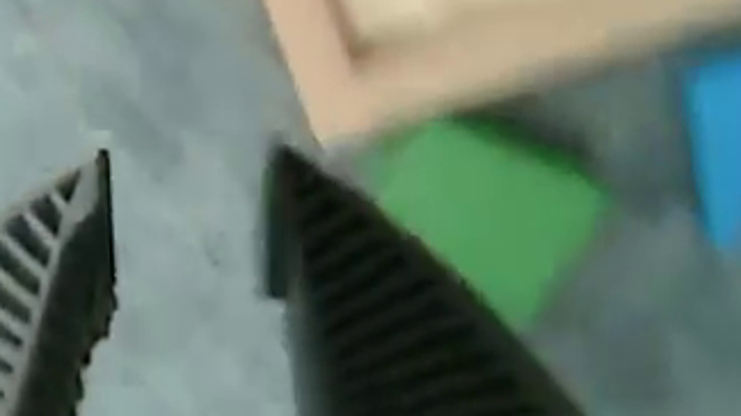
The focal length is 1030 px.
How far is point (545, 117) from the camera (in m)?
0.184
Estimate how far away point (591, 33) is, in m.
0.173
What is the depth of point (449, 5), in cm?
17.6
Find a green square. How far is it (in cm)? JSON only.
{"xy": [485, 206], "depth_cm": 18.1}
